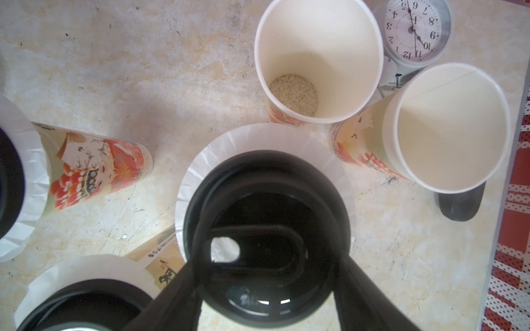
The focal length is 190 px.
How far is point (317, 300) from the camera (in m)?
0.089
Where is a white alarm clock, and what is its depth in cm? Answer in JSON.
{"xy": [415, 22], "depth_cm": 25.6}
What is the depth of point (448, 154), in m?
0.162
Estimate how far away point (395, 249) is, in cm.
31.5
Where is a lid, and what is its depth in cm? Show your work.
Pixel: (265, 201)
Edges: (188, 207), (335, 266)
Span in pixels = sqrt((335 - 188)^2 + (266 - 207)^2) = 158 px
Actual span ≈ 7.9 cm
Depth = focal length * actual span / span in pixels = 190 * 7.9 / 158 = 9.5 cm
